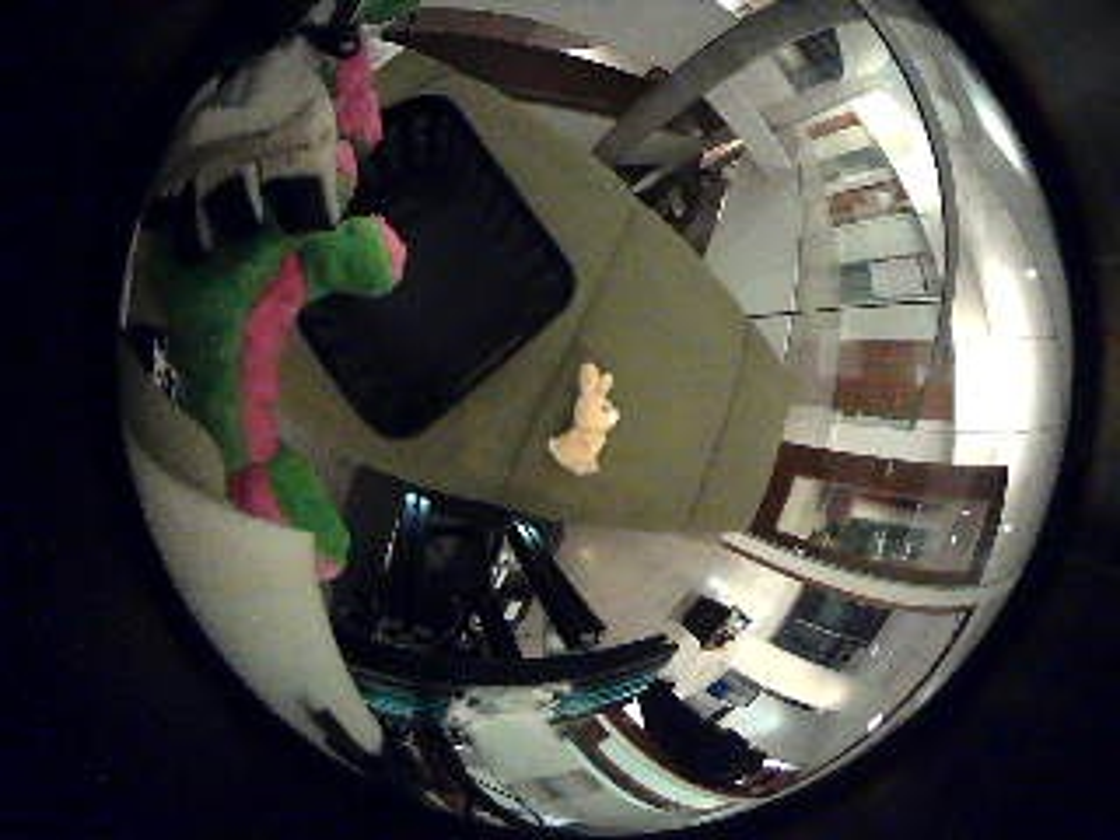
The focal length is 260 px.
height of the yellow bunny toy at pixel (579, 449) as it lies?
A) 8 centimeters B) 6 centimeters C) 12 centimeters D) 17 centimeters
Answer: A)
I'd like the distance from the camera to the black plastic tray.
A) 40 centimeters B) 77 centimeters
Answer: A)
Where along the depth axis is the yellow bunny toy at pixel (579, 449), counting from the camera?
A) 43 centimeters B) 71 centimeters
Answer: A)
